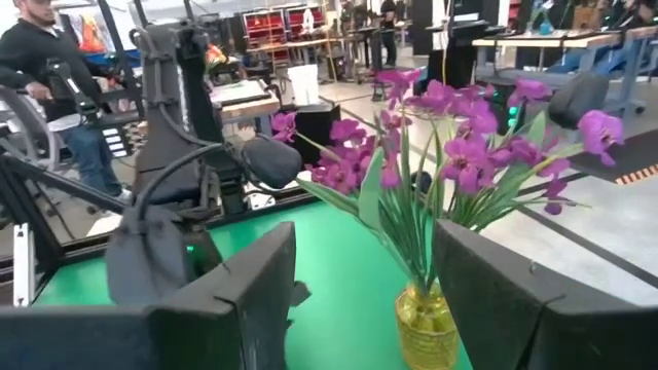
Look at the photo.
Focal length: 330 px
Query: quick check: the yellow vase located at [427, 329] left or right of the tool tip
Result: right
Query: Quick check: fingertips to the yellow vase located at [427, 329], along the approach axis, how far?
Result: Something like 16.7cm.
Query: According to the camera on the gripper, do we move up or down to point at the yellow vase located at [427, 329]?
Result: Go down to aim at the yellow vase located at [427, 329].
